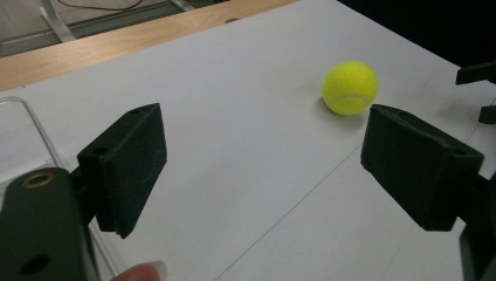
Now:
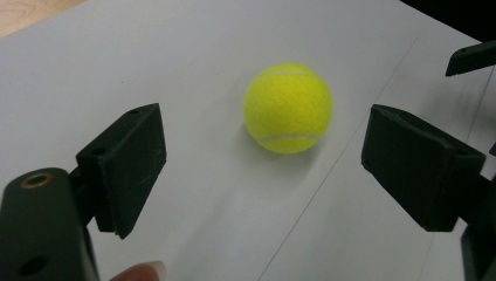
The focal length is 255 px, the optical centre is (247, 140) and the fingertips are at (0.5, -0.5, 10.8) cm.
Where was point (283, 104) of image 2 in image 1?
[351, 77]
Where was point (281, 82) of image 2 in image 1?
[350, 66]
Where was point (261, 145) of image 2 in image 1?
[329, 107]
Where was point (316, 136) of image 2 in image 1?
[367, 101]
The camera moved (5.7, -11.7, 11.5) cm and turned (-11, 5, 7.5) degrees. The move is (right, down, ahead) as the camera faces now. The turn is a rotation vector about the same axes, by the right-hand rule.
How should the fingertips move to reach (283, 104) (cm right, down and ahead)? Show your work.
In image 1: (351, 77)
Lens distortion: small
Without the rotation = (351, 77) rotated by (11, -5, -7.5) degrees = (320, 12)
Parallax in y = 12 - 104 = -92 px
Pixels from centre = 12 - 140 = -128 px
Depth = (focal length * move down - pixels from centre * move ahead) / parallax = (255 * (-11.7) - (-128) * 11.5) / (-92) = (-2983.5 - (-1472)) / (-92) = -1511.5 / (-92) = 16.4 cm
Right of the camera = (x - centre x) * depth / focal length = (283 - 247) * 16.4 / 255 = 2.3 cm
Down from the camera = (y - centre y) * depth / focal length = (104 - 140) * 16.4 / 255 = -2.3 cm
From the fingertips = (right, down, depth) - fingertips = (2.3, -2.3, 16.4) - (0.5, -0.5, 10.8) = (1.8, -1.8, 5.6) cm
Between the fingers? no
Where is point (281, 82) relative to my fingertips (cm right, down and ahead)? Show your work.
In image 1: (350, 66)
Lens distortion: small
Without the rotation = (350, 66) rotated by (11, -5, -7.5) degrees = (318, 0)
Parallax in y = 0 - 82 = -82 px
Pixels from centre = 0 - 140 = -140 px
Depth = (focal length * move down - pixels from centre * move ahead) / parallax = (255 * (-11.7) - (-140) * 11.5) / (-82) = (-2983.5 - (-1610)) / (-82) = -1373.5 / (-82) = 16.8 cm
Right of the camera = (x - centre x) * depth / focal length = (281 - 247) * 16.8 / 255 = 2.2 cm
Down from the camera = (y - centre y) * depth / focal length = (82 - 140) * 16.8 / 255 = -3.8 cm
From the fingertips = (right, down, depth) - fingertips = (2.2, -3.8, 16.8) - (0.5, -0.5, 10.8) = (1.7, -3.3, 6.0) cm
Between the fingers? no
